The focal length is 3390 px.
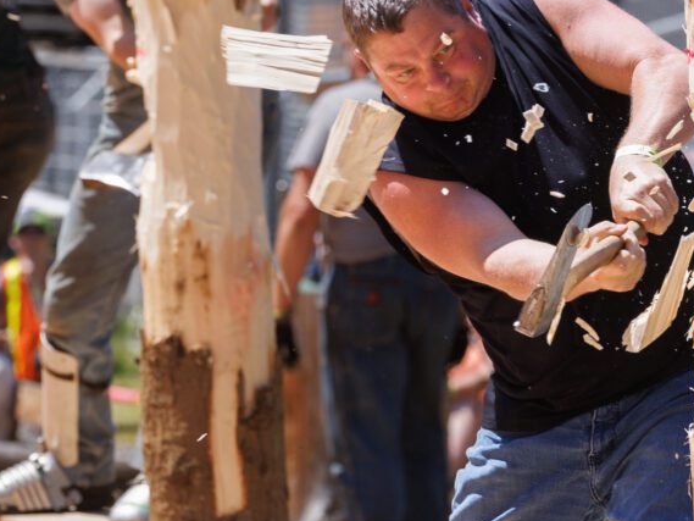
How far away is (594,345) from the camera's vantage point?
652 centimetres

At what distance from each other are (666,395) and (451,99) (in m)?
0.70

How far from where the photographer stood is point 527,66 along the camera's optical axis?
21.7ft

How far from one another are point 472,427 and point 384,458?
2484mm

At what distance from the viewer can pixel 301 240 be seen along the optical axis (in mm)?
13046

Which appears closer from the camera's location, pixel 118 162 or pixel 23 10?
pixel 118 162

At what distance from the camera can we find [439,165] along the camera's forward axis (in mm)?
6519

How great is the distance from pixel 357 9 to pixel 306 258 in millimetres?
6747

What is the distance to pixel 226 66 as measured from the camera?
26.8ft

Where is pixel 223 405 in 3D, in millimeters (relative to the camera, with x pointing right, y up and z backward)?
(-302, -356, -8321)

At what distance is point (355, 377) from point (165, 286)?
4.70 metres

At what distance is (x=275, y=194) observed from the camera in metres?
18.4

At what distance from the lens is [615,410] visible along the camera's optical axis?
660 centimetres

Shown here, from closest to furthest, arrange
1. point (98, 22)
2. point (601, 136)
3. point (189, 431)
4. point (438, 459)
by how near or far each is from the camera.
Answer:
point (601, 136) → point (189, 431) → point (98, 22) → point (438, 459)

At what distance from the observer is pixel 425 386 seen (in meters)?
13.3

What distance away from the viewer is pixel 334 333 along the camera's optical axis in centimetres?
1305

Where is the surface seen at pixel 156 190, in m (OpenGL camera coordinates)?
(-0.47, 0.17, -8.33)

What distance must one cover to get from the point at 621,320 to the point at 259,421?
2101mm

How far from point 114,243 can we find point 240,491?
1856mm

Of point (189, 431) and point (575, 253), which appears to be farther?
point (189, 431)

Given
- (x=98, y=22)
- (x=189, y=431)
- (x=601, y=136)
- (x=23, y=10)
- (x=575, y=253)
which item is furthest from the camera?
(x=23, y=10)

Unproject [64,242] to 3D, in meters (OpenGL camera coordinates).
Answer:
(-0.84, 0.05, -10.11)
